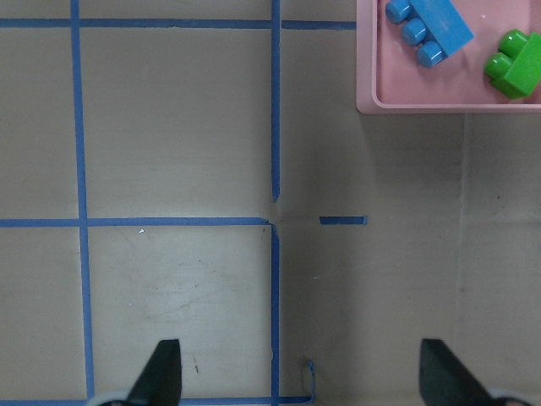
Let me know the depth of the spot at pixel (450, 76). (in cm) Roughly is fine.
approximately 48 cm
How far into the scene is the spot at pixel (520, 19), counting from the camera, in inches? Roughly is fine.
approximately 19 in
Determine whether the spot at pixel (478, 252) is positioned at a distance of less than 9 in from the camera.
no
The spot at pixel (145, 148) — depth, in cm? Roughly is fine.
approximately 48 cm
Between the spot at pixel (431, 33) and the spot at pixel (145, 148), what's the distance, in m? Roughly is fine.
approximately 0.36 m
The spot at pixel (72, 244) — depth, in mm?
approximately 493 mm
